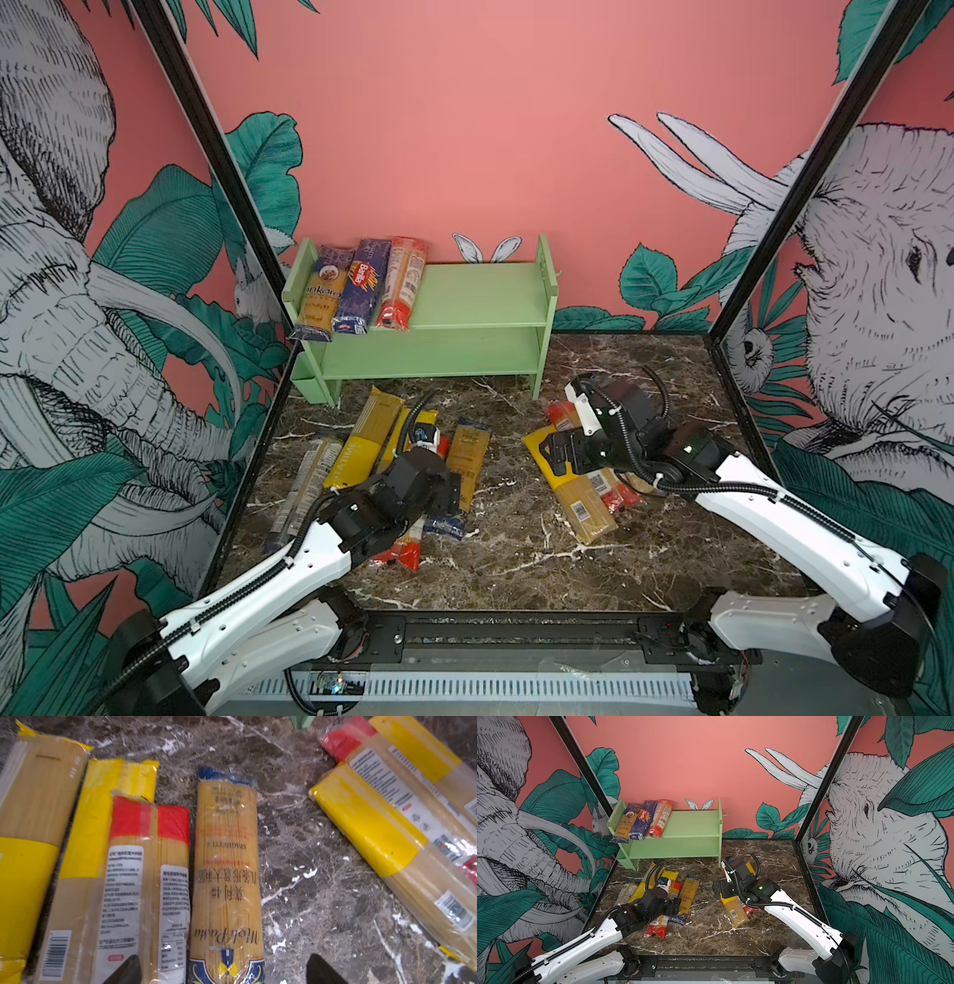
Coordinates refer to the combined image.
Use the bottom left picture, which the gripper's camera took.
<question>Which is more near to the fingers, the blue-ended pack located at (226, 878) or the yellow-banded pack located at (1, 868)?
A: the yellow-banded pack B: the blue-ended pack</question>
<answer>B: the blue-ended pack</answer>
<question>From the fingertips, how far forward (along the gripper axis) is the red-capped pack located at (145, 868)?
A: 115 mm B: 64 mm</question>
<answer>A: 115 mm</answer>
